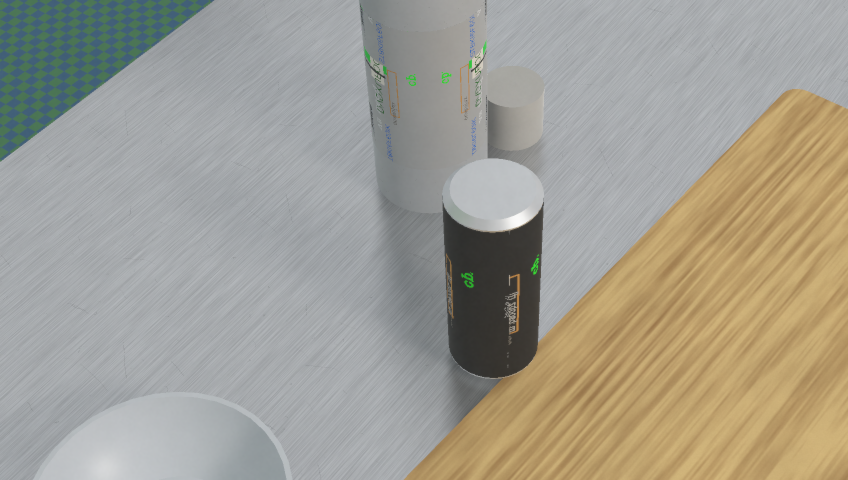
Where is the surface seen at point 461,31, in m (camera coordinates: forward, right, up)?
(0.720, 0.022, 0.121)

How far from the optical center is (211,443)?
2.248 feet

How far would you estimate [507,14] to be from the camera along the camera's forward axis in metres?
0.963

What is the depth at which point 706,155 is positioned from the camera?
33.37 inches

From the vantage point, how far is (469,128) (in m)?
0.780

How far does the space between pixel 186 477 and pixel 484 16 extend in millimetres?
316

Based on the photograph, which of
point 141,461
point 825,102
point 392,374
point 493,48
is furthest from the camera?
point 493,48

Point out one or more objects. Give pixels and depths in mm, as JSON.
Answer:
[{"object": "can", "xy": [493, 266], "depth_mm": 650}]

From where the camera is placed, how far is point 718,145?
0.854 metres

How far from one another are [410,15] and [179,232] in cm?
22.8

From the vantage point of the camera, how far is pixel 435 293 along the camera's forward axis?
77.5cm

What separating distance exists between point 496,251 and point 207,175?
288mm

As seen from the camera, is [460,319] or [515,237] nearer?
[515,237]

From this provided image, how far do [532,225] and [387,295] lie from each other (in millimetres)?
162

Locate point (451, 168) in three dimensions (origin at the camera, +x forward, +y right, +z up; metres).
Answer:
(0.795, 0.018, 0.046)

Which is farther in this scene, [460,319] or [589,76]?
[589,76]

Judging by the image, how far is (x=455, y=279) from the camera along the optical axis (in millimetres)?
673

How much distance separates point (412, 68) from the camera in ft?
2.401
